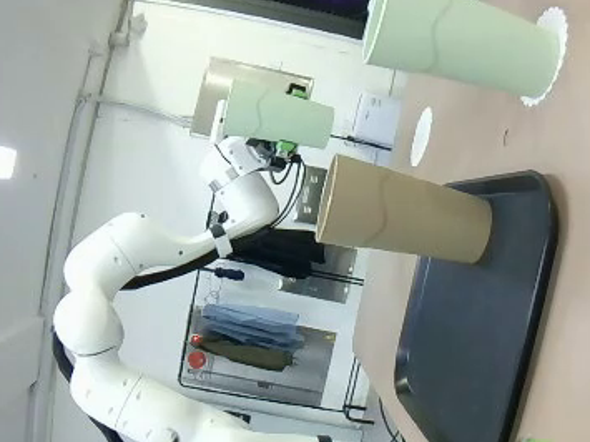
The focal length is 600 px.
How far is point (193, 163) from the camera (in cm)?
419.7
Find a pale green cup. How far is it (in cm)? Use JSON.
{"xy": [429, 30], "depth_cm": 44.6}
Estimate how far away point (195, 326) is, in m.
4.138
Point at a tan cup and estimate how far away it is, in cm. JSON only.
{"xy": [374, 206], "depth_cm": 53.1}
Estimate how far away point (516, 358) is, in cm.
43.2
